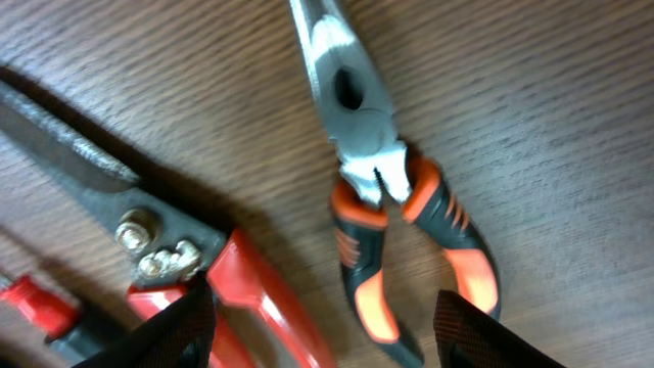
In the pointing direction, the distance still to close between the jaws and the pliers at pixel (348, 91) is 2 cm.
In the wrist camera image, pointing straight at the pliers at pixel (348, 91) requires the gripper to move up.
